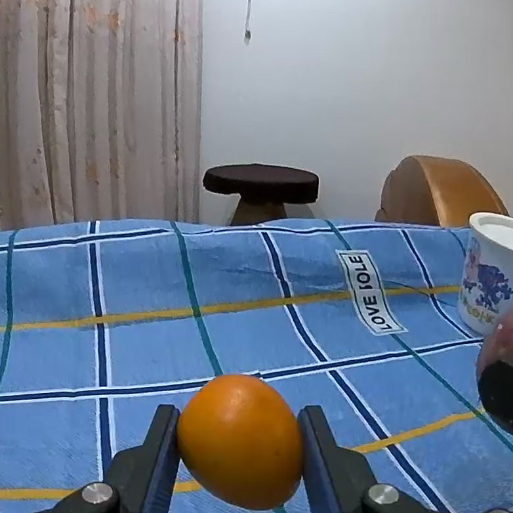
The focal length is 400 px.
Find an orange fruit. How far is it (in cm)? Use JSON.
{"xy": [237, 430], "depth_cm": 10.2}
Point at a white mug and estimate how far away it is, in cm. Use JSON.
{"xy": [510, 259], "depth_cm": 27.8}
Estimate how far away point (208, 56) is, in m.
2.177
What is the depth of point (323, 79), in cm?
211.0
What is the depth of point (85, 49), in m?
1.285
